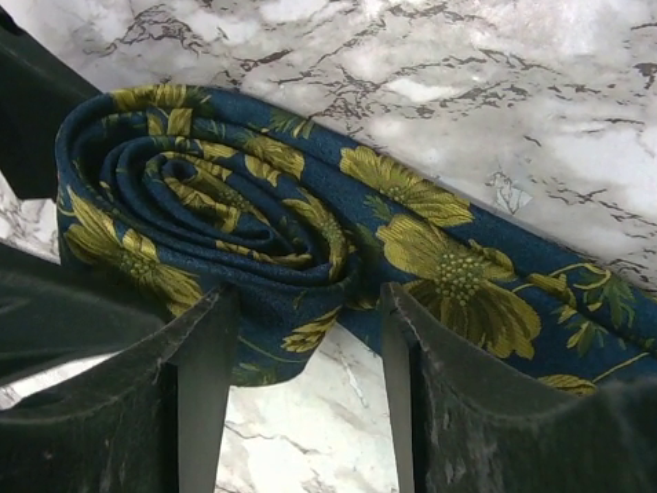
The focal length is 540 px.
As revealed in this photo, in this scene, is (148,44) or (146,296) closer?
(146,296)

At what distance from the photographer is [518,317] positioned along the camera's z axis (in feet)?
0.452

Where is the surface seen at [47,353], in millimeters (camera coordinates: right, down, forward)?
(-77, 29, 148)

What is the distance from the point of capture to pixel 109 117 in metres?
0.165

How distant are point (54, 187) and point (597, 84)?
0.179 meters

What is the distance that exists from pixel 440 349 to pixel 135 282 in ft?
0.299

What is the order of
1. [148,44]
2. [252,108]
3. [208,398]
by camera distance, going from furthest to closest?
[148,44] > [252,108] > [208,398]

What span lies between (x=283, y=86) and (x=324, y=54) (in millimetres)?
18

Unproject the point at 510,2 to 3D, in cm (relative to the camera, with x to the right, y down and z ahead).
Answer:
(4.5, -6.0, 12.9)

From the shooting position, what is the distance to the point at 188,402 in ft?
0.320

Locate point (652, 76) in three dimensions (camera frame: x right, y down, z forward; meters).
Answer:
(0.073, -0.038, 0.118)

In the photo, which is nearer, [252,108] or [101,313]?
[101,313]

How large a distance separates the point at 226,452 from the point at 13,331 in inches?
4.99

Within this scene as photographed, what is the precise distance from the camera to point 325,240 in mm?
158

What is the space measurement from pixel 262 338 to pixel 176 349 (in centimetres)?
5.7

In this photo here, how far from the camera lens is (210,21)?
7.07 inches

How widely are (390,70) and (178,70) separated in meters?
0.085

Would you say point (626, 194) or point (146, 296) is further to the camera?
point (146, 296)

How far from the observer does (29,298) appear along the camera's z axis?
13.3cm

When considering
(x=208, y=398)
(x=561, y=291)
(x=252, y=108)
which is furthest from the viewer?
(x=252, y=108)

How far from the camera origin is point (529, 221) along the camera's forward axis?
14.2cm

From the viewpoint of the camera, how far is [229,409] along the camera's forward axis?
0.231 m

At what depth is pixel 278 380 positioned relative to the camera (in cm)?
16.7
